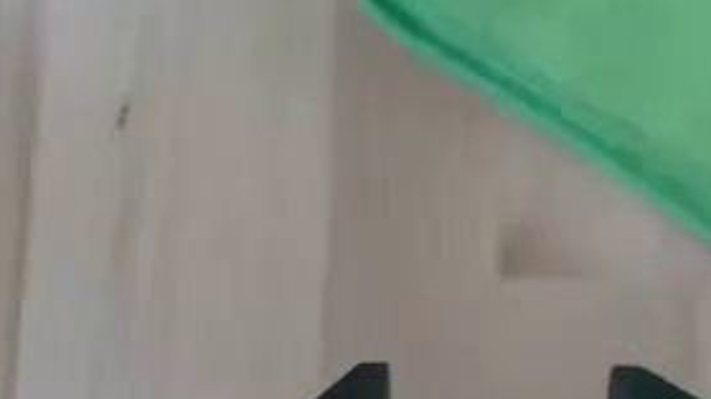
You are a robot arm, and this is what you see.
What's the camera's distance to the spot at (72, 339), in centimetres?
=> Estimated at 24.3 cm.
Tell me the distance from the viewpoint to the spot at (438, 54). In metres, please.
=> Approximately 0.222 m.
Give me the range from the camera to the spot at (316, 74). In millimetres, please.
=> I'd estimate 233 mm.
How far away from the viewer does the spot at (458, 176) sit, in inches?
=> 8.4 in from the camera.
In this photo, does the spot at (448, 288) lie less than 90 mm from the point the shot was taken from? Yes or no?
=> No
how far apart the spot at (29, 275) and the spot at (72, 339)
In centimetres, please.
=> My estimate is 2.5 cm.
